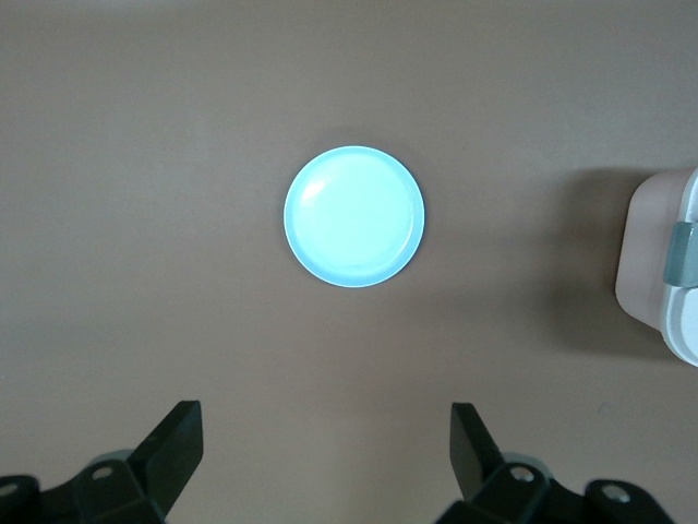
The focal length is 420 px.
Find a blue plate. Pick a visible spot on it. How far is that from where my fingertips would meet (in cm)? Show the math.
Where the fingertips would meet: at (325, 426), depth ≈ 16.4 cm
Blue plate: at (353, 216), depth ≈ 57.3 cm
Ahead = object depth − fingertip depth = 57.3 − 16.4 = 40.9 cm
Right of the fingertips ≈ 1.2 cm
Down from the fingertips ≈ -13.0 cm
Straight-line distance = √(ahead² + right² + down²) = √(40.9² + 1.2² + (-13.0)²) = 42.9 cm
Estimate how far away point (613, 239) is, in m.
0.57
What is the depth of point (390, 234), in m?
0.57
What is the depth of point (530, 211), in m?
0.57
